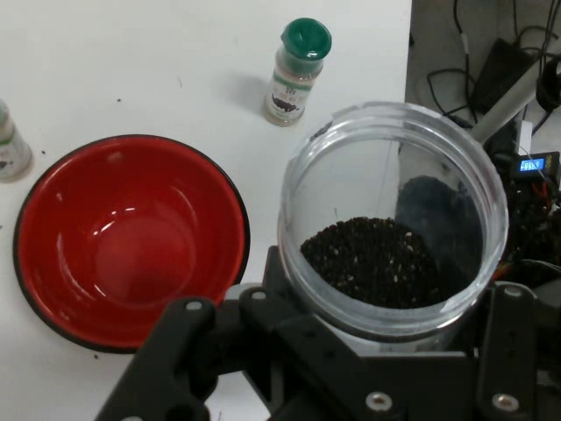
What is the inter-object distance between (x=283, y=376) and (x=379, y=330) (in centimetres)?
3.7

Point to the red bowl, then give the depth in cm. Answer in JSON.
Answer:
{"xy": [126, 237], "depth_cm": 41.6}

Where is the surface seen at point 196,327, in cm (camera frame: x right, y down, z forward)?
(-2.0, 2.9, 12.9)

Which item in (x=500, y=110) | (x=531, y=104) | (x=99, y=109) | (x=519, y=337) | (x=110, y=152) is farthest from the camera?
(x=531, y=104)

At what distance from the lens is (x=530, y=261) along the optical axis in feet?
2.240

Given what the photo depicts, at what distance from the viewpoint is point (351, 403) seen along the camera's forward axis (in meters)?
0.094

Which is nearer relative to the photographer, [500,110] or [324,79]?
[324,79]

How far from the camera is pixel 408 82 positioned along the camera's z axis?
3.877 feet

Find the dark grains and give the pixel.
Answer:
[373, 259]

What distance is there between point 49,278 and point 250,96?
9.20 inches

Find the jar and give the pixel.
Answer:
(395,227)

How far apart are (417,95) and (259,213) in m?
0.832

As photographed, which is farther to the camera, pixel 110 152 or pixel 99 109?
pixel 99 109

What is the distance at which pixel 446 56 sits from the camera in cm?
122.0

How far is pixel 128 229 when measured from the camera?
0.418 meters

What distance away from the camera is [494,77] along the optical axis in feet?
3.886

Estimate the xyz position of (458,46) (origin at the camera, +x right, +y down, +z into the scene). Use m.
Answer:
(0.408, -0.377, 1.235)

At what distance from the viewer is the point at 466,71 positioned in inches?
47.57

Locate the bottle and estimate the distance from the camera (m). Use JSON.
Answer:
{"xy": [296, 72], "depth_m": 0.406}

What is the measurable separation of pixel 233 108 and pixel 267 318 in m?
0.370

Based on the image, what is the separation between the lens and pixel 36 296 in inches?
13.35
